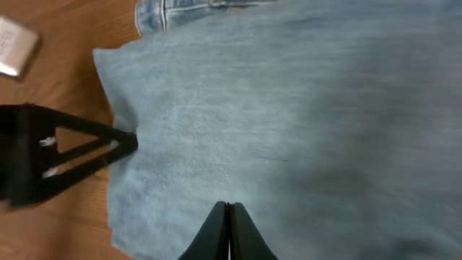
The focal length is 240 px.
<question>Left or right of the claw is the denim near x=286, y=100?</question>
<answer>right</answer>
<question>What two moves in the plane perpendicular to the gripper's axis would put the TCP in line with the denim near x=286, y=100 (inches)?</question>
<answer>right 1.4, then up 1.1</answer>
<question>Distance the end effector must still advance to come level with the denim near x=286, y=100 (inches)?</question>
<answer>2.7</answer>
